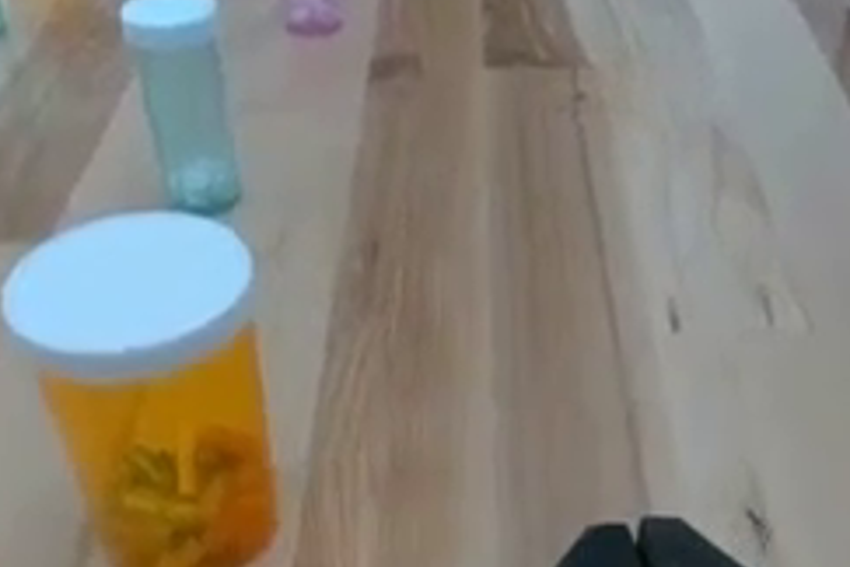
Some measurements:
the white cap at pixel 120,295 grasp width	4cm.
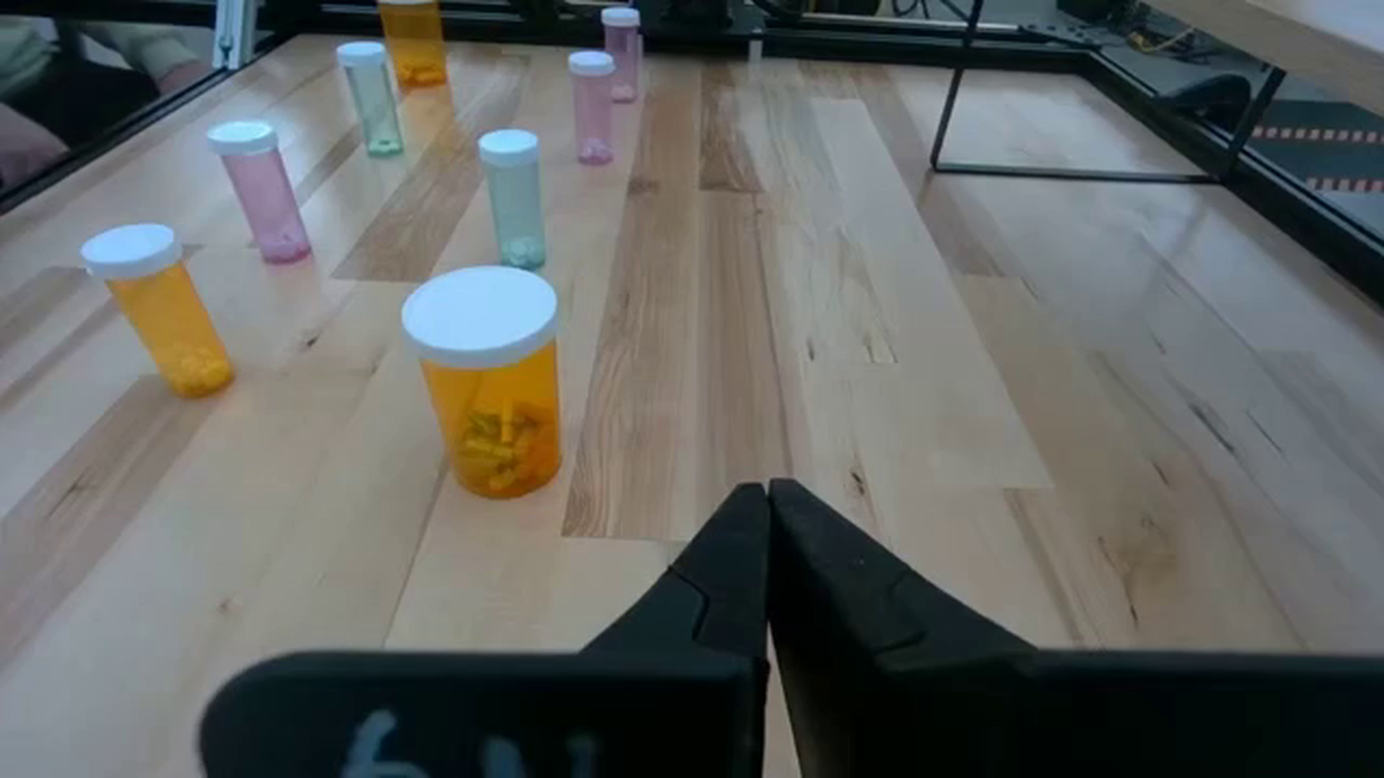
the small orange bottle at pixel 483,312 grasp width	4cm.
